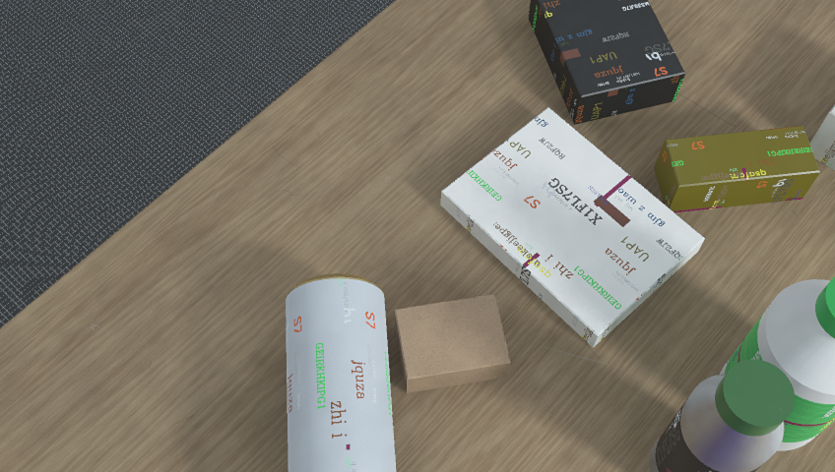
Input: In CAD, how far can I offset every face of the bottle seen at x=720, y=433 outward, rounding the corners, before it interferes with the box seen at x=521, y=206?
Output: Around 6.0 centimetres
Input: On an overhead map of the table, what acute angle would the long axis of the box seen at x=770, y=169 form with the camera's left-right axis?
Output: Around 7 deg
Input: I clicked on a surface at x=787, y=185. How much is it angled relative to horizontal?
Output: Around 90 deg
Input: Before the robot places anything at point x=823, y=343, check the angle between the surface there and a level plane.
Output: Around 56 deg
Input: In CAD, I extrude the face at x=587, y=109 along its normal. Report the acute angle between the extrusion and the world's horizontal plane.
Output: Around 0 deg
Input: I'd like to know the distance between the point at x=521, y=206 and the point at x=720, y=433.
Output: Around 19.1 centimetres
